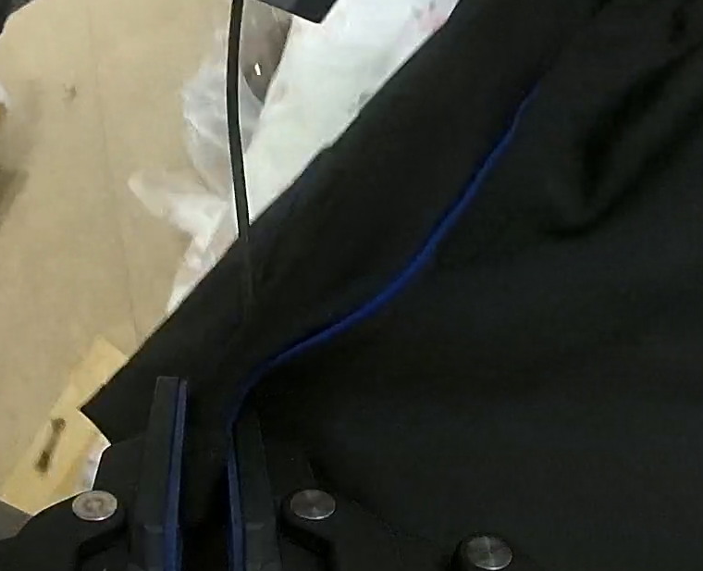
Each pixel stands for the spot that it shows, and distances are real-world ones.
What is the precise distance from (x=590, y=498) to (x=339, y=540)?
9.2cm

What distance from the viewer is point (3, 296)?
102.3cm

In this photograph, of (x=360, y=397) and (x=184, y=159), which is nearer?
(x=360, y=397)

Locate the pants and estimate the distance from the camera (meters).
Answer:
(645, 266), 0.154 meters

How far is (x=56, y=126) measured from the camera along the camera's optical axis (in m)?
1.223

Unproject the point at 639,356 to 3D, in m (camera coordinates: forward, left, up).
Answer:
(0.145, -0.082, -0.020)

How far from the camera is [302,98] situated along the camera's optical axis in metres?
0.283

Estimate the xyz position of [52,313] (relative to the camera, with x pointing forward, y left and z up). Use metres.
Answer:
(0.953, 0.550, -0.057)

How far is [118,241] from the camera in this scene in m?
0.970

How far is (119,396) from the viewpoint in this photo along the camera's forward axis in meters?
0.141

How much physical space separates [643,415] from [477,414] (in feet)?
0.158

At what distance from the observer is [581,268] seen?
15.5 cm

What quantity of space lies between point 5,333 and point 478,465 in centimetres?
109.8

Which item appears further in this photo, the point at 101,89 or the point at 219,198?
the point at 101,89

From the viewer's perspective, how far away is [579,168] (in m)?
0.175

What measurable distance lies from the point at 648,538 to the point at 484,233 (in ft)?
0.323

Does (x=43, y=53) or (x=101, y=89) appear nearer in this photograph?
(x=101, y=89)

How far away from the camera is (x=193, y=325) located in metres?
0.152
